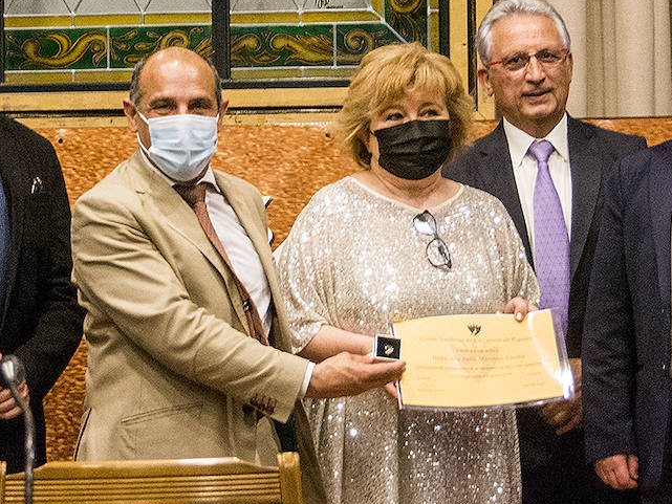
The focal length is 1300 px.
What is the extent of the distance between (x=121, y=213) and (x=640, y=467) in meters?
1.19

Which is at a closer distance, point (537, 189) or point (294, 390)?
point (294, 390)

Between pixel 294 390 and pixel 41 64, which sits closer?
pixel 294 390

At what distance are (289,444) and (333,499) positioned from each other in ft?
0.45

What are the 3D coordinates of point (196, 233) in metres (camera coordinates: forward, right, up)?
(2.52, -0.27, 0.04)

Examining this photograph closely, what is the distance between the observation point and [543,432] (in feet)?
9.64

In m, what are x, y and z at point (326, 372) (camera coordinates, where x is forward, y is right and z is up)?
(2.38, -0.02, -0.22)

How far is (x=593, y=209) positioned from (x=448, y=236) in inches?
19.4

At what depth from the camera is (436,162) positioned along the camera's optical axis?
2685 mm

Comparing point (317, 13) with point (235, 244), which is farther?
point (317, 13)

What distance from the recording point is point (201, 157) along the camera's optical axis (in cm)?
257

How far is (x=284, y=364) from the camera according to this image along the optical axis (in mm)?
2387

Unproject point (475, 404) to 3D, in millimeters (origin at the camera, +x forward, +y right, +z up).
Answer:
(2444, 260, -286)

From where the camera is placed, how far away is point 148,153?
2.58 meters

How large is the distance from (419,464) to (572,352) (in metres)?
0.57

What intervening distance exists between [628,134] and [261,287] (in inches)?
46.4

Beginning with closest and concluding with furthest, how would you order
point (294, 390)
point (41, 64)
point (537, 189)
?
point (294, 390)
point (537, 189)
point (41, 64)

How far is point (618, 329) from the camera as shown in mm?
2779

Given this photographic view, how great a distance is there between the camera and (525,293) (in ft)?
8.94

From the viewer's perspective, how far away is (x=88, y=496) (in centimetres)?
201

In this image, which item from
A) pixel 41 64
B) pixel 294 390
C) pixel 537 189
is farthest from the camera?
pixel 41 64

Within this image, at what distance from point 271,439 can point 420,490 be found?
31 cm

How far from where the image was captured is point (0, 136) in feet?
9.25
